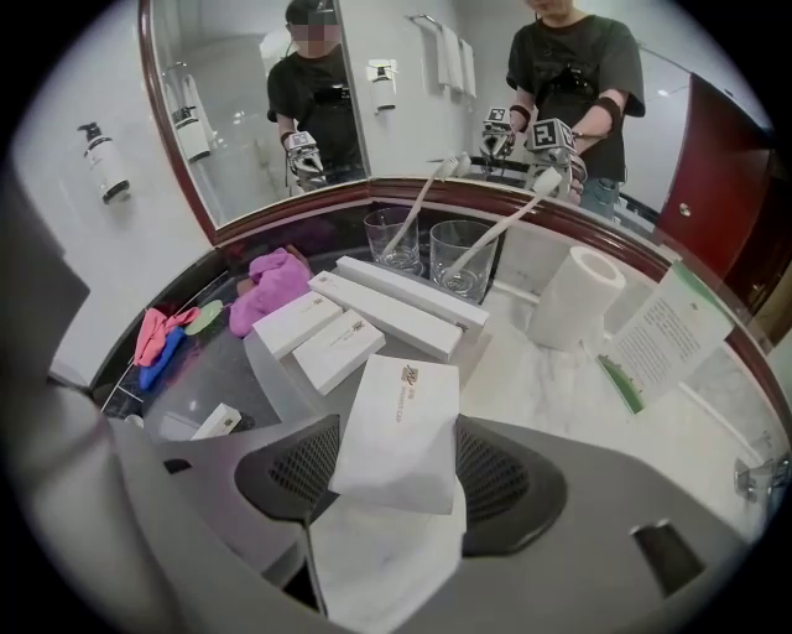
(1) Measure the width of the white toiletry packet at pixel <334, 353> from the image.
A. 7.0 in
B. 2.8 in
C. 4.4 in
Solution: B
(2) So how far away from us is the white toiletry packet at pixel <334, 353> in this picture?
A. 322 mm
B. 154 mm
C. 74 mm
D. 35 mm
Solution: B
